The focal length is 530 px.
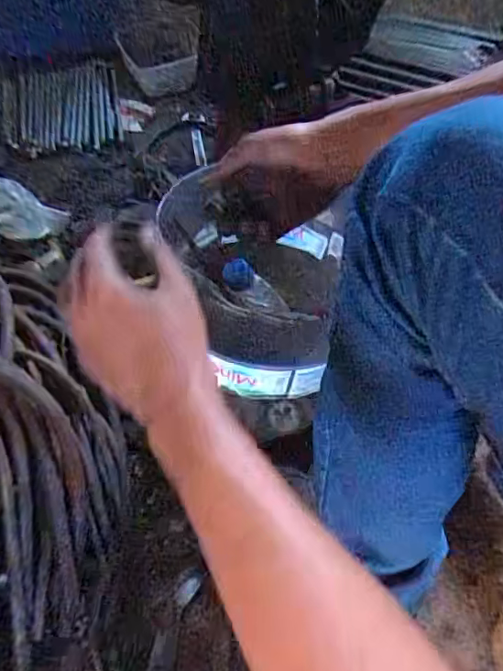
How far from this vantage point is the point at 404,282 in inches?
11.74

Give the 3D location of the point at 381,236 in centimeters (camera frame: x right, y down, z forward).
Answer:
(7.1, -5.4, 28.8)

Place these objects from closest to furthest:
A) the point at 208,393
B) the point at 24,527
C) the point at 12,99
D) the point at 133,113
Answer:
1. the point at 208,393
2. the point at 24,527
3. the point at 12,99
4. the point at 133,113

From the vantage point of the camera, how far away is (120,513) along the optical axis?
58.8 cm

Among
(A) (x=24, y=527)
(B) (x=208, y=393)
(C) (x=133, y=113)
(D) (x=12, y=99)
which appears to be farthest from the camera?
(C) (x=133, y=113)

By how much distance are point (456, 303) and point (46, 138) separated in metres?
0.961

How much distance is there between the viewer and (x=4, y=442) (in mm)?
550

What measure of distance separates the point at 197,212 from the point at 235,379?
191 mm

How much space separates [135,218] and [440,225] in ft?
2.344

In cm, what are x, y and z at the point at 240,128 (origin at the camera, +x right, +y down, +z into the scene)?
(-2.3, -43.3, 111.1)

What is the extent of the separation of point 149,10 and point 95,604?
3.243 feet

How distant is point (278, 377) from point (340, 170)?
20.6 centimetres

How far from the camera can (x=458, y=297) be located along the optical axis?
29.8cm

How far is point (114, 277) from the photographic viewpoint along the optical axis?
33.1cm

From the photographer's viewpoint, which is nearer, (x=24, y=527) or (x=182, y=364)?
(x=182, y=364)

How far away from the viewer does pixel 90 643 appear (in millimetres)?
537

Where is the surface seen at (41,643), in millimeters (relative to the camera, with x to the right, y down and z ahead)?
(-201, 295, 524)

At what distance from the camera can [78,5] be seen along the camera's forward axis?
105.0 centimetres

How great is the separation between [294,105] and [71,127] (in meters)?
0.443

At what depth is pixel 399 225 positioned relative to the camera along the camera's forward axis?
0.930 feet

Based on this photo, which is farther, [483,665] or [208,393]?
[483,665]

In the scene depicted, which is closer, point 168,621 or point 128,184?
point 168,621

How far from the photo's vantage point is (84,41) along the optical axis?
1143mm
